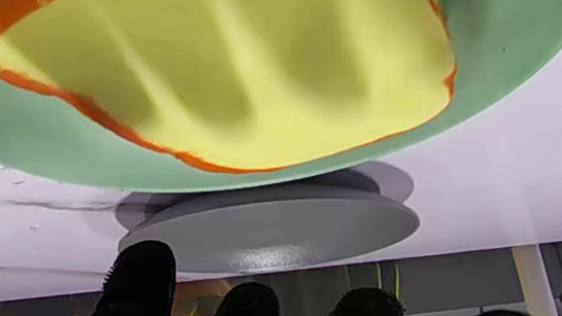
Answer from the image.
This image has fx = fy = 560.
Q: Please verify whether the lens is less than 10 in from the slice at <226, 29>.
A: Yes
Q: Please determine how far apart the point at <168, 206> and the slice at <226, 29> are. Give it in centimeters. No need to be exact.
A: Around 20 cm, point to point.
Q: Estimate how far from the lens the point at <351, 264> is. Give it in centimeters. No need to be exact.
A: 56 cm from the camera.
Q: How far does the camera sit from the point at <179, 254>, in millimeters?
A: It's roughly 360 mm from the lens.
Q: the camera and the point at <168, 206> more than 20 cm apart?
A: Yes
